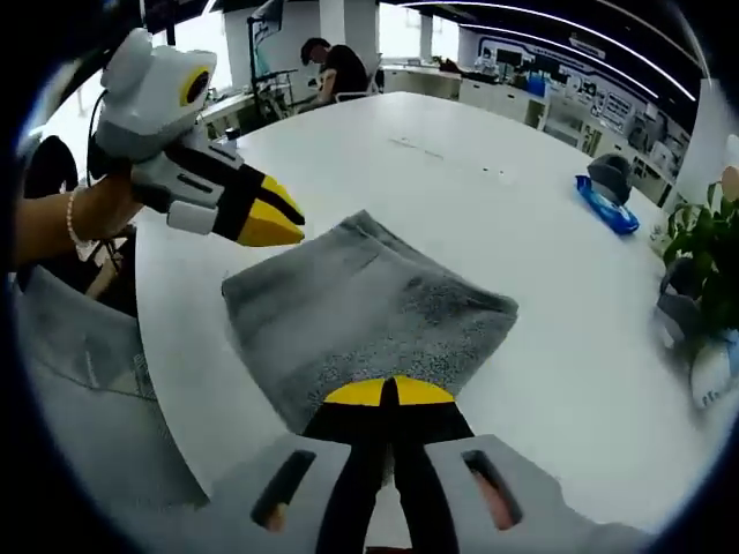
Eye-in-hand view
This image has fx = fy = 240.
### Quick check: how far is the white table located at (485, 231) from the surface at (316, 155)?
A) 351 millimetres
B) 231 millimetres
C) 152 millimetres
D) 100 millimetres
A) 351 millimetres

### Quick check: how far is the surface at (299, 125) from the surface at (575, 161)?
A) 846 millimetres
B) 557 millimetres
A) 846 millimetres

### Quick check: how far is the surface at (507, 248) from the surface at (267, 115)?
A) 4441 millimetres
B) 2533 millimetres
B) 2533 millimetres

